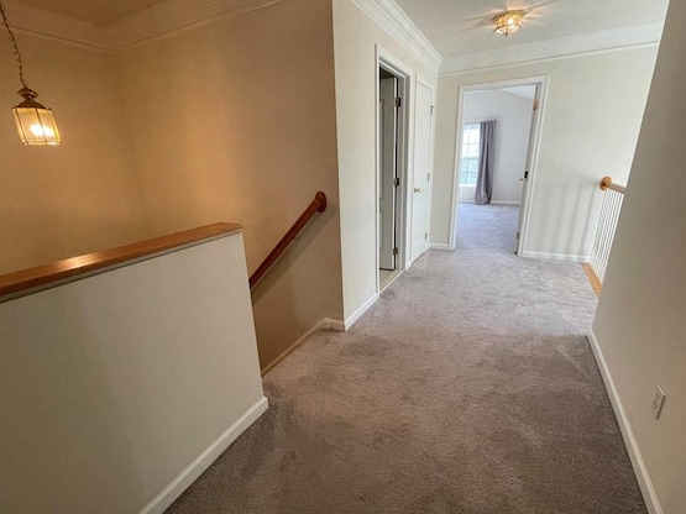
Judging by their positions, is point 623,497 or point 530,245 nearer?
point 623,497

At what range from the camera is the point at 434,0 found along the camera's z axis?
224 centimetres

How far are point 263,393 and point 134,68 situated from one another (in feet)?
9.28

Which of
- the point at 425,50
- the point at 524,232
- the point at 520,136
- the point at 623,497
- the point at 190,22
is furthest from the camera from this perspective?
the point at 520,136

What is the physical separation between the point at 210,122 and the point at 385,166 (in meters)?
1.67

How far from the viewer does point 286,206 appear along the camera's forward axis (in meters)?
2.25

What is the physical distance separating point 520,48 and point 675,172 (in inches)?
111

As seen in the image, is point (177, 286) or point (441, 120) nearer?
point (177, 286)

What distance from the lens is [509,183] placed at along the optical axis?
7.61 meters

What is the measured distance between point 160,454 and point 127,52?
3.03 m

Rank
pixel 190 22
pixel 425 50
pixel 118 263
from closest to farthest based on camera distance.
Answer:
pixel 118 263 → pixel 190 22 → pixel 425 50

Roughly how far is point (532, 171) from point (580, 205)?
2.12ft

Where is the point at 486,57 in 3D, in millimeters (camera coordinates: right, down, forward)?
(1616, -2245, 3424)

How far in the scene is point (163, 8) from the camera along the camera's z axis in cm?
221

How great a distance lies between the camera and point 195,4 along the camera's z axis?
209cm

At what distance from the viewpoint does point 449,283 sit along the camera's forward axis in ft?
10.3

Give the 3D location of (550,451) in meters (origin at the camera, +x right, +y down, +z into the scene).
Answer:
(0.92, 0.86, 1.34)

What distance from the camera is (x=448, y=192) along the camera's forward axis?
4042 mm

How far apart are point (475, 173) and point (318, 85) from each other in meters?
7.23

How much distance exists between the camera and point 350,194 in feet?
7.08

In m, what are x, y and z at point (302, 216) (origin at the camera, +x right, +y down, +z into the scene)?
(-0.28, -0.28, 2.12)

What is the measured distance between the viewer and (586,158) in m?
3.30

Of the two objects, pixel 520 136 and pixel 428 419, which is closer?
pixel 428 419
